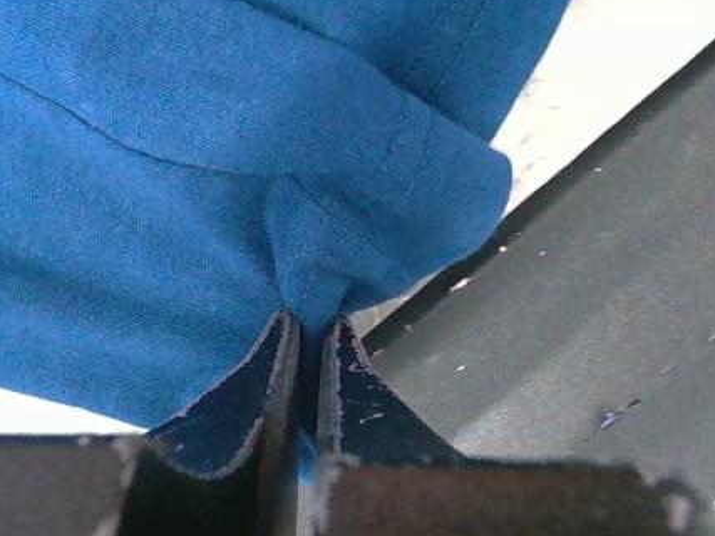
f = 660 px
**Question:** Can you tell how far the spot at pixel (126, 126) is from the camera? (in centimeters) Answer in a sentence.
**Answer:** Relative to the camera, the spot at pixel (126, 126) sits at a depth of 12.5 cm.

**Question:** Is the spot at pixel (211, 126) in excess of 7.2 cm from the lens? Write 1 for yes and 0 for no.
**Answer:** 1

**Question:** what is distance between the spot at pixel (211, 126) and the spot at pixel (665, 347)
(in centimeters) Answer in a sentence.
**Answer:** A straight line from the spot at pixel (211, 126) to the spot at pixel (665, 347) would be 13.0 cm long.

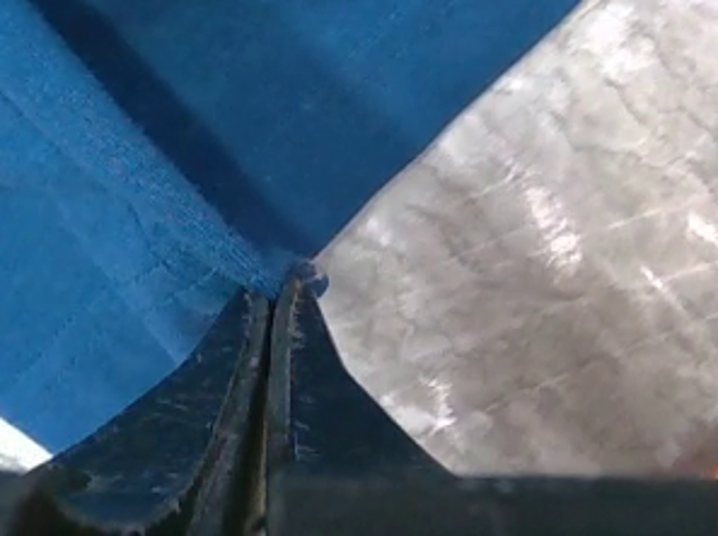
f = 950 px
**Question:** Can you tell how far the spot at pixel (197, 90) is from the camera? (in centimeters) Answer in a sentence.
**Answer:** Relative to the camera, the spot at pixel (197, 90) sits at a depth of 19.0 cm.

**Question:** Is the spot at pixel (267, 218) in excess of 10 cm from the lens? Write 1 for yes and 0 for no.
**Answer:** 1

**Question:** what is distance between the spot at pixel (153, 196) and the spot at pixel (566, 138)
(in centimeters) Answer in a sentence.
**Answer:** A straight line from the spot at pixel (153, 196) to the spot at pixel (566, 138) would be 8.9 cm long.

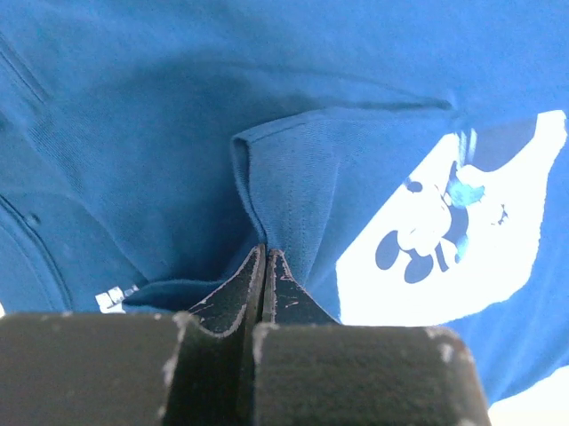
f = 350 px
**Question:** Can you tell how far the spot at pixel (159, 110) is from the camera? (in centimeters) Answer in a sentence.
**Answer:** Relative to the camera, the spot at pixel (159, 110) sits at a depth of 14.6 cm.

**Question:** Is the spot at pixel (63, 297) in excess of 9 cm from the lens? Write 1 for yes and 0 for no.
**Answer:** 1

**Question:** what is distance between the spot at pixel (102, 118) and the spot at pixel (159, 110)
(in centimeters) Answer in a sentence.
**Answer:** A straight line from the spot at pixel (102, 118) to the spot at pixel (159, 110) would be 2.2 cm long.

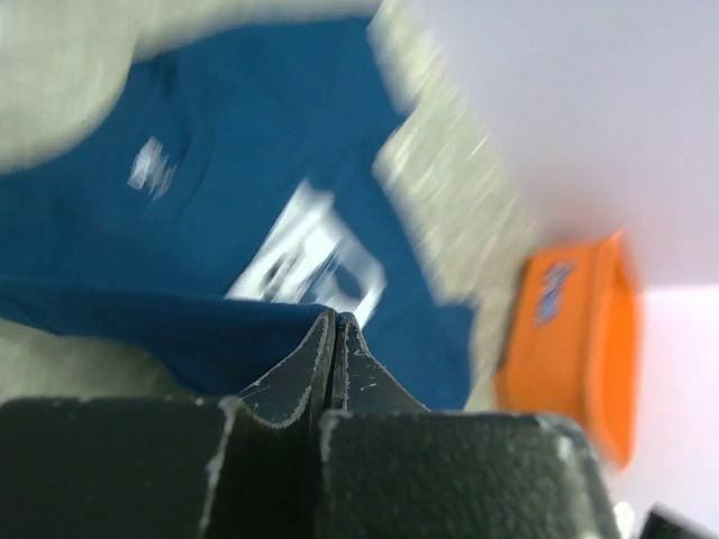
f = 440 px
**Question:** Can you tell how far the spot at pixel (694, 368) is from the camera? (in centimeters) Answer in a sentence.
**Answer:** Relative to the camera, the spot at pixel (694, 368) sits at a depth of 83.5 cm.

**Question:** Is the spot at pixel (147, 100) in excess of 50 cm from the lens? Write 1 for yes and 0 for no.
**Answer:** 0

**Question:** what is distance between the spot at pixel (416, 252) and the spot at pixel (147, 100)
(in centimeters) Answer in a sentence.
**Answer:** A straight line from the spot at pixel (416, 252) to the spot at pixel (147, 100) would be 37.1 cm long.

